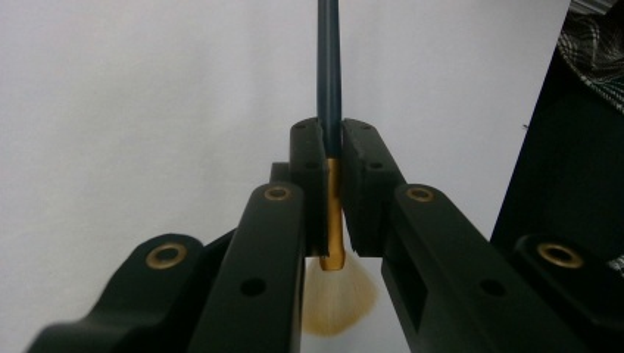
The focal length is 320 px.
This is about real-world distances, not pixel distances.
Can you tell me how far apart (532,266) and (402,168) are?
0.117 meters

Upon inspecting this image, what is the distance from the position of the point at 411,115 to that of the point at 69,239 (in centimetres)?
18.8

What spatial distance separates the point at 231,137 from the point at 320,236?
0.103 meters

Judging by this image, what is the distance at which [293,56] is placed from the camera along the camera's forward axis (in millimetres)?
189

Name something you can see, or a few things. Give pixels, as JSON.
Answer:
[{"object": "brush", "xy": [328, 88]}]

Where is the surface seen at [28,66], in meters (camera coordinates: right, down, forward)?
(-0.154, -0.060, 0.173)

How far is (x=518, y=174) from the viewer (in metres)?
0.185

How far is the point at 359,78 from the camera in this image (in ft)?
0.620

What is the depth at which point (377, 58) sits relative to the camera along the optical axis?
0.194m

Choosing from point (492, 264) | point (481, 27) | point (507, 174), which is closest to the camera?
point (492, 264)

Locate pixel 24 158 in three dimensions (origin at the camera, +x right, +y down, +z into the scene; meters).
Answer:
(-0.145, -0.009, 0.159)

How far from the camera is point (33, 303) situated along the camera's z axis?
0.142 meters

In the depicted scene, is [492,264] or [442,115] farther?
[442,115]

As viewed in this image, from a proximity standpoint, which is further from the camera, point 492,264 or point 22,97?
point 22,97

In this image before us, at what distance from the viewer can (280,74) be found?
18.5 centimetres

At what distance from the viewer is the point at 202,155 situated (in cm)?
16.8

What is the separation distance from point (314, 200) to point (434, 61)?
0.509 feet

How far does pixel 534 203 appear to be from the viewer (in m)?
0.181
